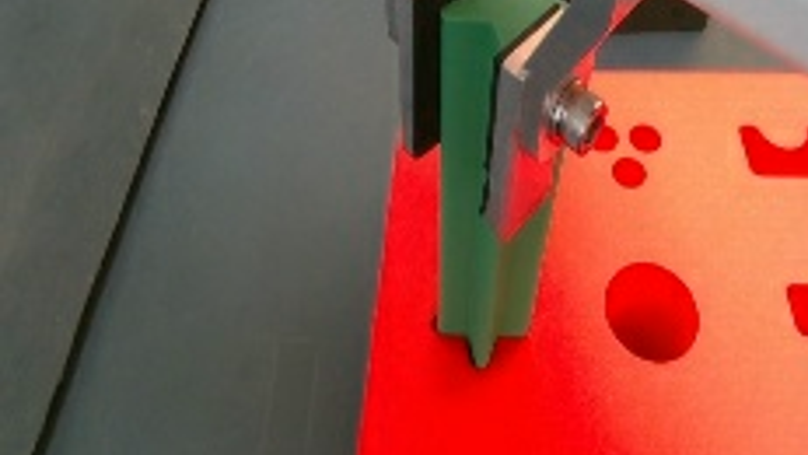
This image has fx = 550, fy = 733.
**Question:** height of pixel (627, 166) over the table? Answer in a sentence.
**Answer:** It's 4.6 cm up.

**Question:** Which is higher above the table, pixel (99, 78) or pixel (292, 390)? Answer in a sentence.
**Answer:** It's pixel (99, 78).

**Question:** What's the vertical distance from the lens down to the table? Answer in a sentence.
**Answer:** It's 23.4 cm up.

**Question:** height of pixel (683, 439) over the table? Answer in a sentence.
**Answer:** It's 4.9 cm up.

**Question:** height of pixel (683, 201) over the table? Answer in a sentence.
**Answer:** It's 4.8 cm up.

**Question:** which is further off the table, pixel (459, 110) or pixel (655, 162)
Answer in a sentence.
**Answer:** It's pixel (459, 110).

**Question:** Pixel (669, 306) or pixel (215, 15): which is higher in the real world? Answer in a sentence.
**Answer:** It's pixel (669, 306).

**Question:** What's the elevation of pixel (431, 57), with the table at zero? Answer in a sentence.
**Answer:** Its height is 14.9 cm.

